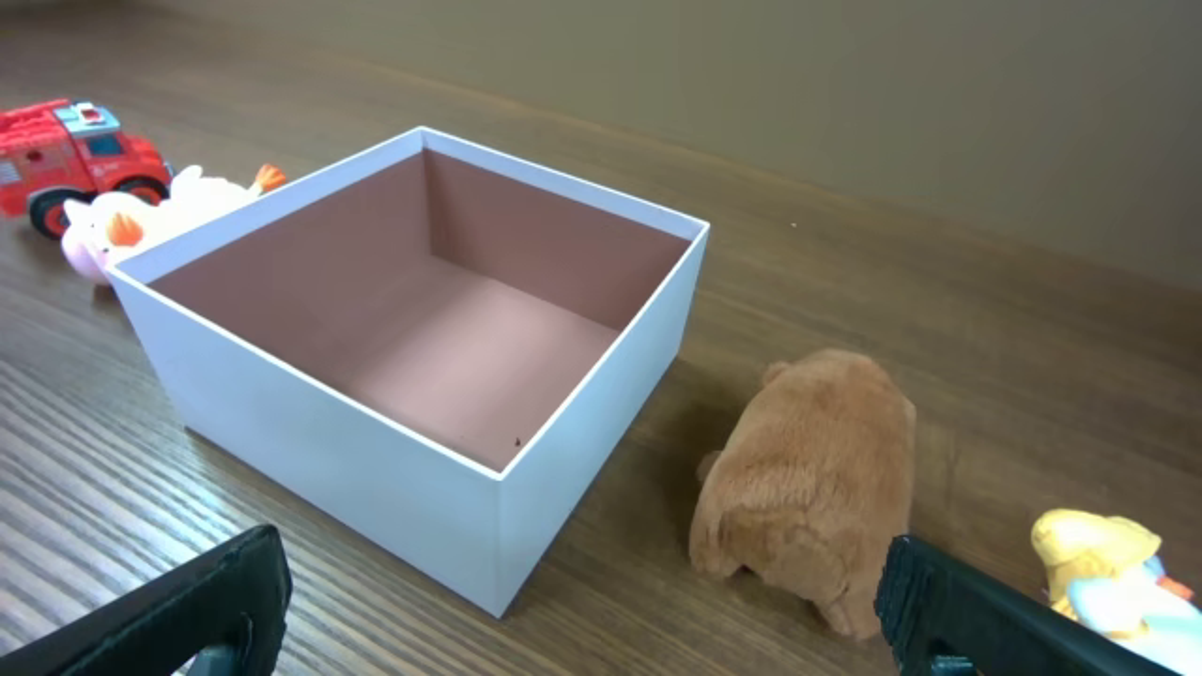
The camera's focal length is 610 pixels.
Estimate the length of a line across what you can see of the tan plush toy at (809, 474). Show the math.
Physical size ≈ 10.1 cm
Opposite edges: (778, 586), (845, 351)
Size in pixels = √((845 - 778)² + (586 - 351)²) = 244 px
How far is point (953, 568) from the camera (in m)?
0.079
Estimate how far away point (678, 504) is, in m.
0.290
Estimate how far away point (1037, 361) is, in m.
0.407
